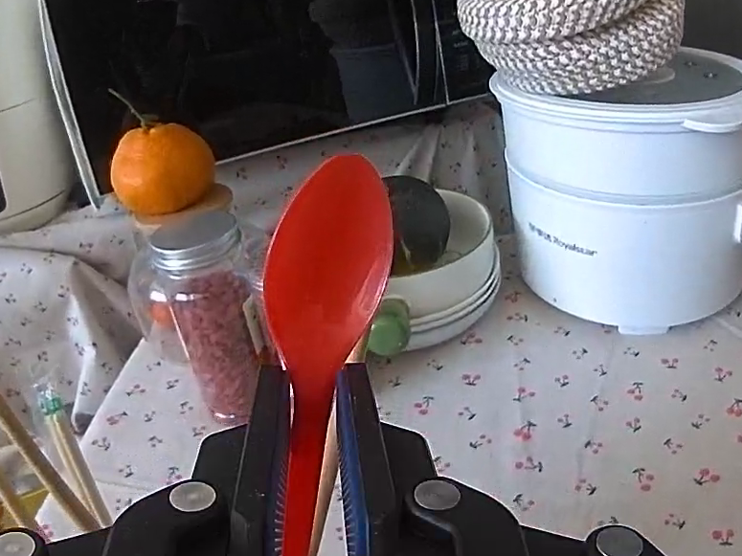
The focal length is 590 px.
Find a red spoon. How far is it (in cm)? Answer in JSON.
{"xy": [330, 247], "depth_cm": 12.7}
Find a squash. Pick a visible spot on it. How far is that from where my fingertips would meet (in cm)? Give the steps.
Where the fingertips would meet: pixel (321, 394), depth: about 12.9 cm
Squash: pixel (160, 166), depth: about 42.7 cm
Forward = object depth - fingertip depth = 42.7 - 12.9 = 29.8 cm
Right of the fingertips: about -11.7 cm
Down from the fingertips: about -8.6 cm
Straight-line distance = sqrt(forward^2 + right^2 + down^2) = sqrt(29.8^2 + (-11.7)^2 + (-8.6)^2) = 33.1 cm
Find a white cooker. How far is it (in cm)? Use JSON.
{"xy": [639, 195], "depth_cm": 34.3}
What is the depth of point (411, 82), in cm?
59.1
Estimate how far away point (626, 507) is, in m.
0.27
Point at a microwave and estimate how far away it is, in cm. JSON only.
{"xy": [272, 14], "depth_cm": 52.9}
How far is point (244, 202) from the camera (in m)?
0.61
